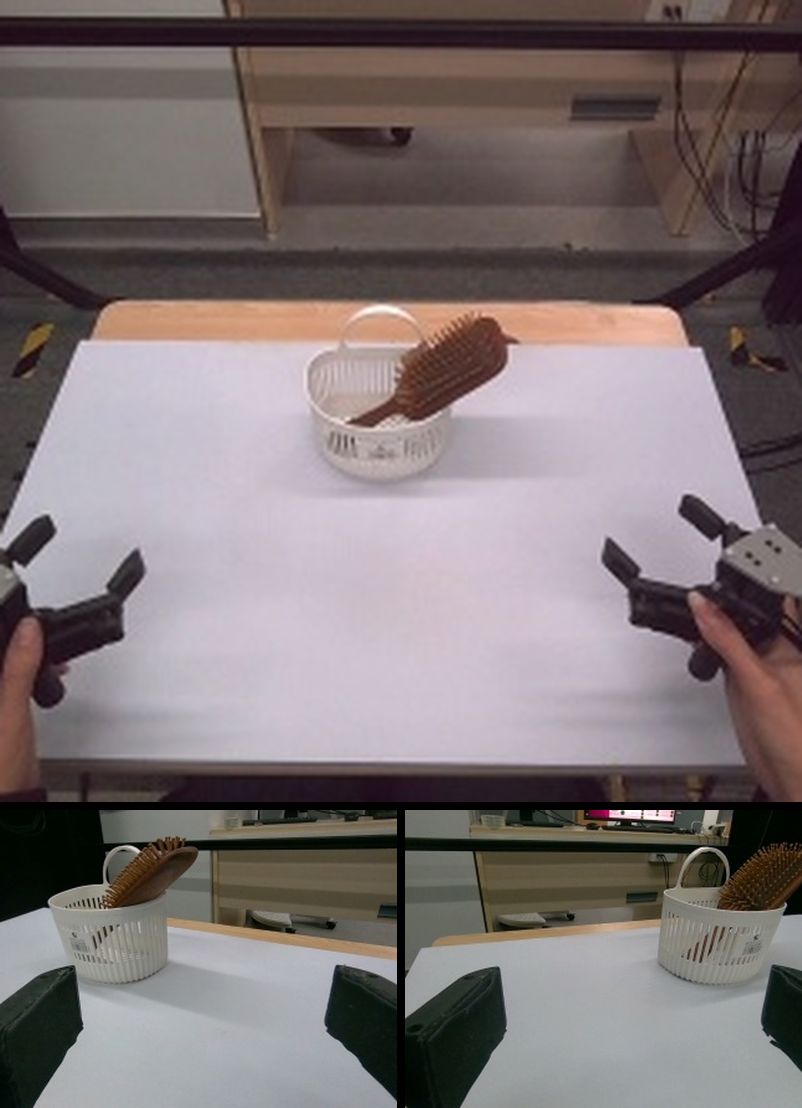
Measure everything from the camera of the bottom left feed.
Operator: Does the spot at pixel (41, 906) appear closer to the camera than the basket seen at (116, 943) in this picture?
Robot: no
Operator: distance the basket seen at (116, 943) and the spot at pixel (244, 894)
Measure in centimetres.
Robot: 129.2 cm
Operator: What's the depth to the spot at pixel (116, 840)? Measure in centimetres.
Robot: 163.7 cm
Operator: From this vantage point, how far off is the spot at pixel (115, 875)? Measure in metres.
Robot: 1.793 m
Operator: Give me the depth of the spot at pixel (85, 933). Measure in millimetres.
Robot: 304 mm
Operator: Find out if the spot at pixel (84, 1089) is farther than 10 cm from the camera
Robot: yes
